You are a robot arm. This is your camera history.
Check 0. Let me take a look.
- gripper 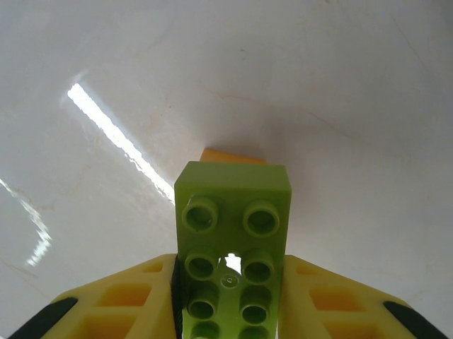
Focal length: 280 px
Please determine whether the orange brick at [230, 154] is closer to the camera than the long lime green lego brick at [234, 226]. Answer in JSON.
{"answer": false}

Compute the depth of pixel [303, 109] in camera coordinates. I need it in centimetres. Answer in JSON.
{"answer_cm": 12.7}

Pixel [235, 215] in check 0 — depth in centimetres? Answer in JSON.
{"answer_cm": 7.6}

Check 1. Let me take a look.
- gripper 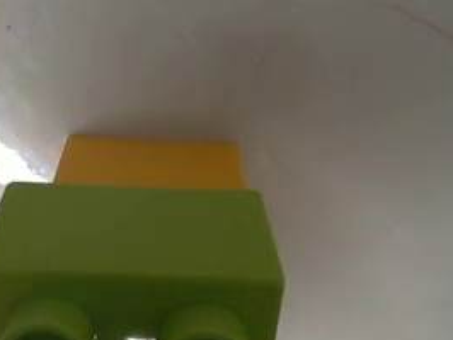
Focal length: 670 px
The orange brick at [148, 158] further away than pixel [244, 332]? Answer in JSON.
{"answer": true}

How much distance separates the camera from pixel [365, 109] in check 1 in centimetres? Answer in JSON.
{"answer_cm": 12.4}

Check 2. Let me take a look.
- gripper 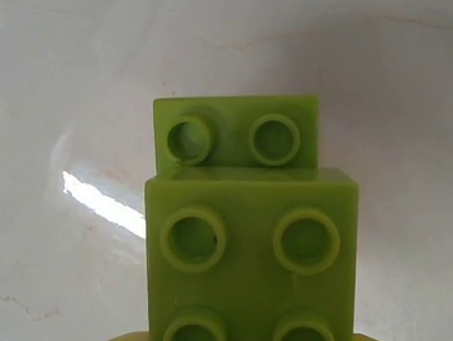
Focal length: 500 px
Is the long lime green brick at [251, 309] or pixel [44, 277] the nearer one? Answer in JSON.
{"answer": "long lime green brick at [251, 309]"}

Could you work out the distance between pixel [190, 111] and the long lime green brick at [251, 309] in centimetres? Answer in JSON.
{"answer_cm": 3.6}

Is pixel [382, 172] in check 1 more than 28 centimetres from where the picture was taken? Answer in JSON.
{"answer": false}

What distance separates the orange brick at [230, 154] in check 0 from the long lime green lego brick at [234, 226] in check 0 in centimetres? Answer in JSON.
{"answer_cm": 6.4}

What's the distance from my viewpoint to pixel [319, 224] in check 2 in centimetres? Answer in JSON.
{"answer_cm": 7.4}

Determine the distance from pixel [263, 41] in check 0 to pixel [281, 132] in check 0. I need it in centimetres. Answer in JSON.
{"answer_cm": 4.1}

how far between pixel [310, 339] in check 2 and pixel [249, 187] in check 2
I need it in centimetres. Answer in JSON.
{"answer_cm": 2.5}

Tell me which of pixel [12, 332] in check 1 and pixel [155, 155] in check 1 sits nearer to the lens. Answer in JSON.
{"answer": "pixel [12, 332] in check 1"}

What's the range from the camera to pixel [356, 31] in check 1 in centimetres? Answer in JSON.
{"answer_cm": 11.8}

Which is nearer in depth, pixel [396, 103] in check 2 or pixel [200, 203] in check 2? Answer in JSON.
{"answer": "pixel [200, 203] in check 2"}

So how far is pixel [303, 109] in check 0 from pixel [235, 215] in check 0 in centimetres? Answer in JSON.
{"answer_cm": 7.3}

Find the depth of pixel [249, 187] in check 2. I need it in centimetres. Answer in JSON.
{"answer_cm": 7.4}

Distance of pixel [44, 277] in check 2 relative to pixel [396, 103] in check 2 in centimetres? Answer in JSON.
{"answer_cm": 13.1}

